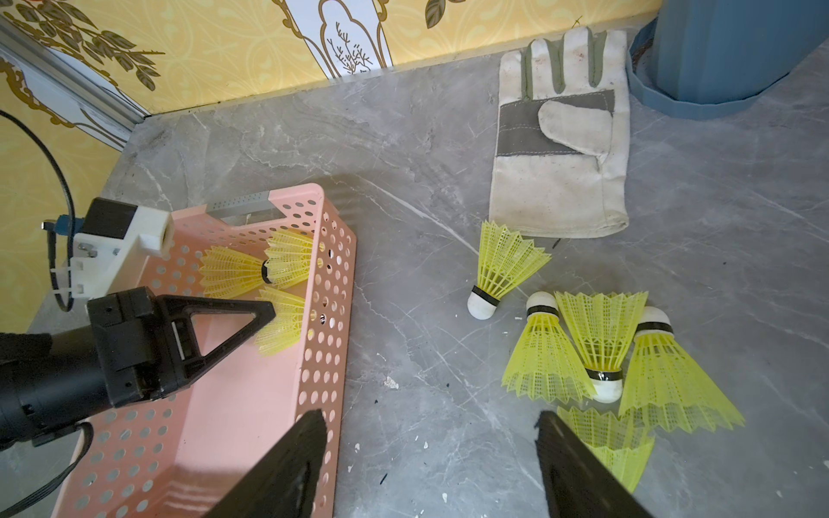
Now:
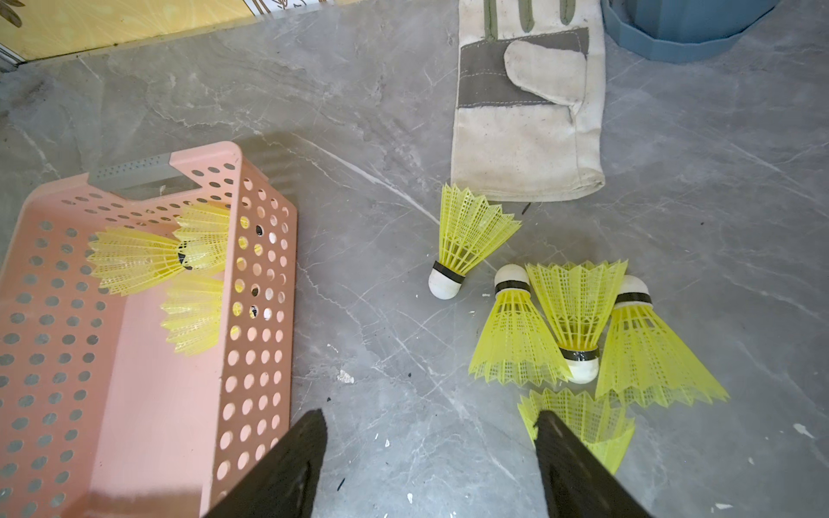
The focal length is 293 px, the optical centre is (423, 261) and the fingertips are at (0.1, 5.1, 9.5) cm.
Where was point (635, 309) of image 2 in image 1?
[657, 337]
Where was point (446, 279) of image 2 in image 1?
[483, 301]
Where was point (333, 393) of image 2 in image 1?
[380, 397]
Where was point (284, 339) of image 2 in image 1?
[342, 346]
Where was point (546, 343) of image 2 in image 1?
[573, 363]
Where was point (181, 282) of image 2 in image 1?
[263, 293]
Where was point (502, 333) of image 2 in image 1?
[532, 352]
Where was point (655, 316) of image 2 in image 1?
[676, 344]
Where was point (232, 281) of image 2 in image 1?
[312, 292]
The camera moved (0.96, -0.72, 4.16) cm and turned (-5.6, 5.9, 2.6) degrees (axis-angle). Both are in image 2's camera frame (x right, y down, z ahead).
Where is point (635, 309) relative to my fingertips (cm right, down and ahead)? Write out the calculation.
Match in image 1: (657, 337)
Lens distortion: small
Corrected for the turn = (657, 337) rotated by (5.6, -5.9, -2.6) degrees = (610, 294)
Disparity in x = 610 - 635 = -25 px
Pixels from centre = 610 - 423 = 187 px
Depth = (focal length * move right - pixels from centre * move ahead) / disparity = (293 * 0.96 - 187 * 4.16) / (-25) = (281.28 - 777.92) / (-25) = -496.64 / (-25) = 19.9 cm
Right of the camera: about 14.4 cm
Down from the camera: about 3.1 cm
From the fingertips = (right, down, depth) - fingertips = (14.4, 3.1, 19.9) - (0.1, 5.1, 9.5) = (14.3, -2.0, 10.4) cm
Between the fingers? no
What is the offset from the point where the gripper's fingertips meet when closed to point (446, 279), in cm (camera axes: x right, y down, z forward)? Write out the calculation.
Match in image 1: (483, 301)
Lens distortion: small
Corrected for the turn = (483, 301) rotated by (5.6, -5.9, -2.6) degrees = (453, 270)
Disparity in y = 270 - 279 = -9 px, too small to triangulate
Estimated depth: about 22.5 cm
Right of the camera = (x - centre x) * depth / focal length = (446 - 423) * 22.5 / 293 = 1.8 cm
Down from the camera = (y - centre y) * depth / focal length = (279 - 261) * 22.5 / 293 = 1.4 cm
From the fingertips = (right, down, depth) - fingertips = (1.8, 1.4, 22.5) - (0.1, 5.1, 9.5) = (1.7, -3.7, 13.0) cm
Between the fingers? no
